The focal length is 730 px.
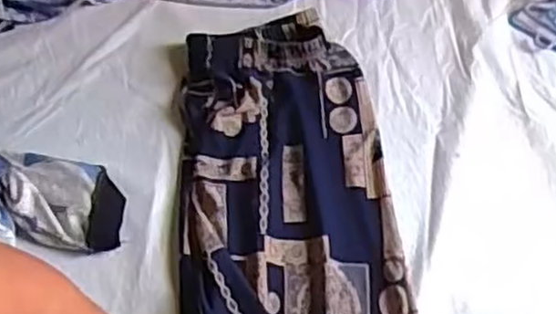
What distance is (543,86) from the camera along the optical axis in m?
0.801

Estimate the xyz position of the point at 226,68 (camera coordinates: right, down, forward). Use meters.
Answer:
(-0.054, -0.094, 0.764)

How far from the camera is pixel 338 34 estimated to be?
32.01 inches

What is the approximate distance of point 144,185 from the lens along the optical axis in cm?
72.0

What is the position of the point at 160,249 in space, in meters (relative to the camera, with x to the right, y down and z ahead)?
(-0.110, 0.087, 0.684)

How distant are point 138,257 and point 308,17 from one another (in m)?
0.323

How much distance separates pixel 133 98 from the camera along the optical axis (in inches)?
30.32

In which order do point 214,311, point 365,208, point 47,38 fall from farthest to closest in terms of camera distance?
1. point 47,38
2. point 365,208
3. point 214,311

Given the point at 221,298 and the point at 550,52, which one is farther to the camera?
the point at 550,52

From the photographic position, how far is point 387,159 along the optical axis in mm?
748

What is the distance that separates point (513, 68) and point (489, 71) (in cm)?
3.0

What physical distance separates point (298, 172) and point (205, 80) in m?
0.138

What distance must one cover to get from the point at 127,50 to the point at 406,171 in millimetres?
330

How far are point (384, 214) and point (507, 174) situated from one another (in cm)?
14.0

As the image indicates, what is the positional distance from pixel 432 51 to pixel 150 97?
0.316 metres

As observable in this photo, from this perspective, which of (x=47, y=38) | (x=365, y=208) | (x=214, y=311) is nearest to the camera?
(x=214, y=311)

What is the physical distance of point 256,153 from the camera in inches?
28.90

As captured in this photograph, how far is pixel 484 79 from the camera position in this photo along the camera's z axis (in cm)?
79.6

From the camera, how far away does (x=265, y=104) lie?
75.6cm

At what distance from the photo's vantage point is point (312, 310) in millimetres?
667

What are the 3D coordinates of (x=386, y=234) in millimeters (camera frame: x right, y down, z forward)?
(104, 74, 708)

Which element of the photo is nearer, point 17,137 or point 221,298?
point 221,298

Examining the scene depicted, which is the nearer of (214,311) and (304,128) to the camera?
(214,311)
